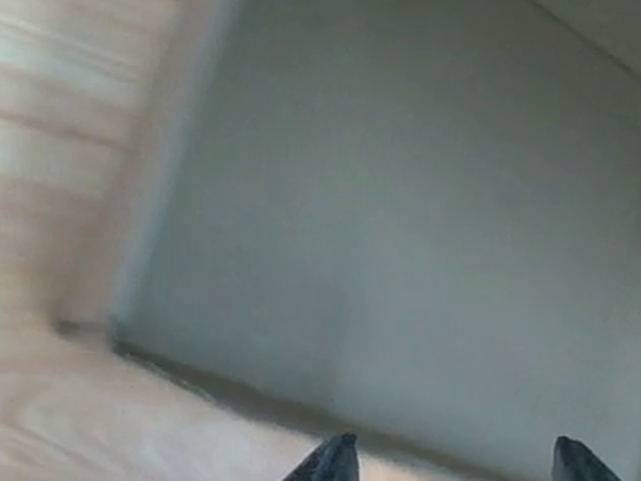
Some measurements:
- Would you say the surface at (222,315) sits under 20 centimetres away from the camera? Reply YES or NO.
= NO
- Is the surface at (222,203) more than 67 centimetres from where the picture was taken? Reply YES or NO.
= NO
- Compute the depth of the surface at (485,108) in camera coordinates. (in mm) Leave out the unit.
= 335
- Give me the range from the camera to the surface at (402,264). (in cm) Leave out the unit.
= 31.4
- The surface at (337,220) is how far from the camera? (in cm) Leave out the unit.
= 30.5
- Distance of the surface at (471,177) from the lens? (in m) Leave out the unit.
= 0.329
